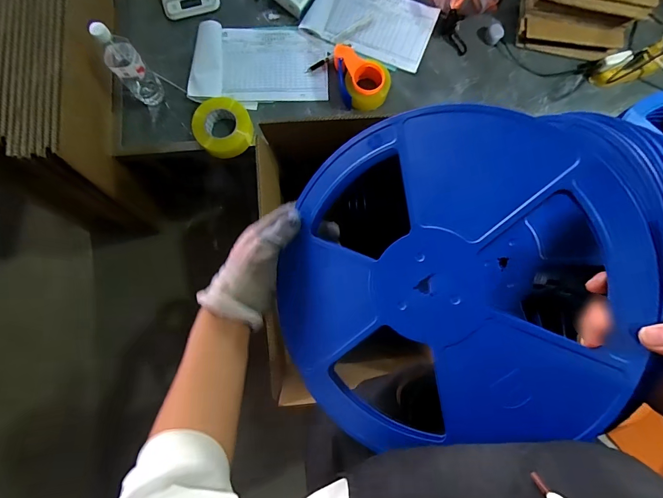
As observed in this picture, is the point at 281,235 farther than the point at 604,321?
Yes

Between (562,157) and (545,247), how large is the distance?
115mm

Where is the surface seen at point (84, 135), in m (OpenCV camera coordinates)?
(-0.511, -0.234, 0.724)

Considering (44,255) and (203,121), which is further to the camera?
(44,255)

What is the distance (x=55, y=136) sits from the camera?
638mm

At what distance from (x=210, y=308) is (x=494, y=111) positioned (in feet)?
1.04

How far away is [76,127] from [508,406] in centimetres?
85.5

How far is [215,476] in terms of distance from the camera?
306mm

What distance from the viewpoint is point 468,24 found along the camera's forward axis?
2.999 feet

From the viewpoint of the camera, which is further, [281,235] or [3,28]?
[3,28]

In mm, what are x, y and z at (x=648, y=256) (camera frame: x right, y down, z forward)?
(229, 5, 250)

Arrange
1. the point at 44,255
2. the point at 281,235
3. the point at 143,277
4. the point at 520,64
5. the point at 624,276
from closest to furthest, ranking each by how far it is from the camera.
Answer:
the point at 624,276, the point at 281,235, the point at 520,64, the point at 44,255, the point at 143,277

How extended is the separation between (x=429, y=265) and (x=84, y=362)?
1.34 meters

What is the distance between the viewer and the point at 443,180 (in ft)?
1.04

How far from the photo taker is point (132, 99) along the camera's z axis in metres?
0.86

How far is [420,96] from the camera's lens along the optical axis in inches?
35.47

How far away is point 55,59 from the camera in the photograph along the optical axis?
0.67 m

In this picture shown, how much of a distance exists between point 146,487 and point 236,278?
0.18 m

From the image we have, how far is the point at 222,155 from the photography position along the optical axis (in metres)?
0.85

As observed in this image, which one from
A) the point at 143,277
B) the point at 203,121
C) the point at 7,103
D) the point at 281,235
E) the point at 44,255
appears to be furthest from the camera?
the point at 143,277

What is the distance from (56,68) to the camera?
0.68m

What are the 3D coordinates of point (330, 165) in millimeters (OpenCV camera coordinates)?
(-1, -87, 365)

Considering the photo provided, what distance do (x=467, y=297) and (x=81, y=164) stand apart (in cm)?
77.4
